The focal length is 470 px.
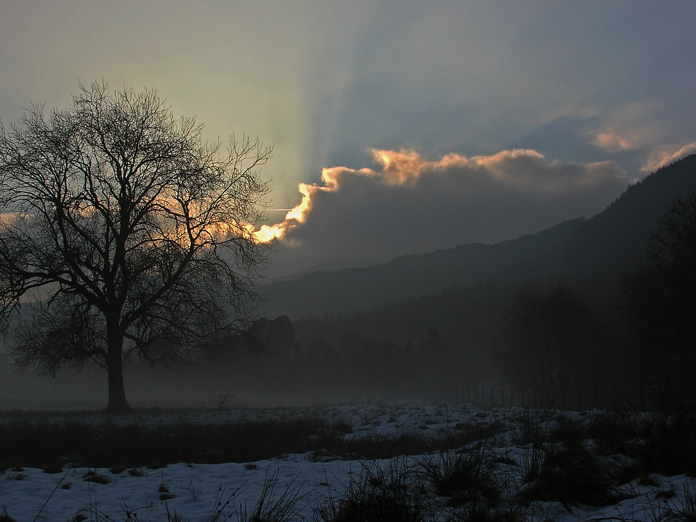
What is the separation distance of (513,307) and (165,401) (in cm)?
4983

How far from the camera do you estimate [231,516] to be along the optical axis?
15.3 ft

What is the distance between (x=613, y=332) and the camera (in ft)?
195

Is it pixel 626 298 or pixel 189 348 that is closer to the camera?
pixel 189 348

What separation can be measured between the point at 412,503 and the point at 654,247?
33.4 m

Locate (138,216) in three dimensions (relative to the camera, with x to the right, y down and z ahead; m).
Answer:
(-9.24, -1.94, 20.29)

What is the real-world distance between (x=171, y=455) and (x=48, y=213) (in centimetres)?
1443

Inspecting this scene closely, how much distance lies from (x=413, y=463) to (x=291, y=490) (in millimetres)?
2047

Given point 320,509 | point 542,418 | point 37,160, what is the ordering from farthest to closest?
1. point 37,160
2. point 542,418
3. point 320,509

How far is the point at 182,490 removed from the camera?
19.7 feet

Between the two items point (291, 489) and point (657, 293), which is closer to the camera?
point (291, 489)

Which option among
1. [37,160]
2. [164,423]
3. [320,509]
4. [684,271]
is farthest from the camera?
[684,271]

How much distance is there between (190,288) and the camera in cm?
2030

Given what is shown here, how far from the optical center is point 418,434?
1181 centimetres

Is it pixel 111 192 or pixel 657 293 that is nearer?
pixel 111 192

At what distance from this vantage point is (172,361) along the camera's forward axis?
21.2 meters

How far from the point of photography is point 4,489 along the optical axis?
579cm

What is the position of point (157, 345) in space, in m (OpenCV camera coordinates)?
(-11.99, 5.33, 28.66)

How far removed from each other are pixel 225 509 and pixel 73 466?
4155mm

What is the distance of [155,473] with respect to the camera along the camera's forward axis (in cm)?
710

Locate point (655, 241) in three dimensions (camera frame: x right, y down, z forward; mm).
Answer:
(20147, -1210, 32598)

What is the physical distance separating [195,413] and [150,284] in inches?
233

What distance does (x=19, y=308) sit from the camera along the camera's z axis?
18797 mm
